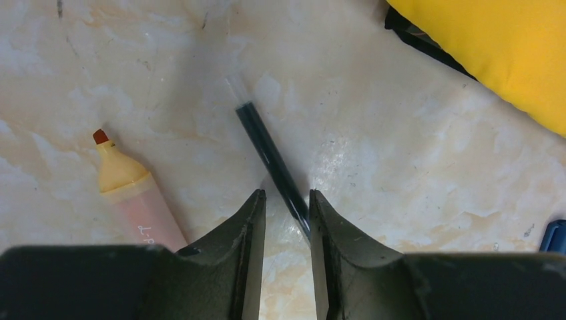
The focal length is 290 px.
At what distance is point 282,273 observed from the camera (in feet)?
0.557

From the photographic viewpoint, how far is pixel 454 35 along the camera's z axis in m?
0.115

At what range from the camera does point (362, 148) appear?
0.156 m

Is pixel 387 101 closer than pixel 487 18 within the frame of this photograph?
No

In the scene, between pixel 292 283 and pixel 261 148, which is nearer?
pixel 261 148

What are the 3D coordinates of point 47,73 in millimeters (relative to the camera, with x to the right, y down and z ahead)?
(-103, -37, 121)

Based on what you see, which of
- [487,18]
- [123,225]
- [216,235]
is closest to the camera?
[216,235]

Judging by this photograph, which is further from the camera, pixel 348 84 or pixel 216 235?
pixel 348 84

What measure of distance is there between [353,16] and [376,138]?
6.2cm

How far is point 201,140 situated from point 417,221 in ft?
0.443

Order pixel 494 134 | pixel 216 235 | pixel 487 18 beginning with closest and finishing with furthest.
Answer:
pixel 216 235 < pixel 487 18 < pixel 494 134

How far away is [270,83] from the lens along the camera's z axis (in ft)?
0.454

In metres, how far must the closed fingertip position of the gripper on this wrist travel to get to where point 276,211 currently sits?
0.013

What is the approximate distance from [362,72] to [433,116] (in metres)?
0.049

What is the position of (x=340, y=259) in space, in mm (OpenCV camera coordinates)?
(12, 23, 66)

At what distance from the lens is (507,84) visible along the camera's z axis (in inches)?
5.08

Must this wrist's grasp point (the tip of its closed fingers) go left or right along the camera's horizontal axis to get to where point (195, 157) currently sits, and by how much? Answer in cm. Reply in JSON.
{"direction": "left", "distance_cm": 4.5}

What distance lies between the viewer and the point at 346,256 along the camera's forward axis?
6.7 cm

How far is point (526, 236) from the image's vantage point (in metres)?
0.195

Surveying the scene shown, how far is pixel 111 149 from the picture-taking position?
12.6 cm

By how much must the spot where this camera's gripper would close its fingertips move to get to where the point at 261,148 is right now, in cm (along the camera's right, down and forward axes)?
(-1.3, -2.5, -0.4)

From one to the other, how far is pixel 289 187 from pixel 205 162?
0.045 meters

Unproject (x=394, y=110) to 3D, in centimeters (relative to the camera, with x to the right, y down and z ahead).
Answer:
(5.7, -2.6, 15.3)

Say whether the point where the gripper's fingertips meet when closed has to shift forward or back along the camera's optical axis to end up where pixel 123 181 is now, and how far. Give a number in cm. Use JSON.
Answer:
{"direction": "back", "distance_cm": 2.3}

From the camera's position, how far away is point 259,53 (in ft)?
0.439

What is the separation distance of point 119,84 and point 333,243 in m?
0.115

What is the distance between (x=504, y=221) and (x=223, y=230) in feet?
0.625
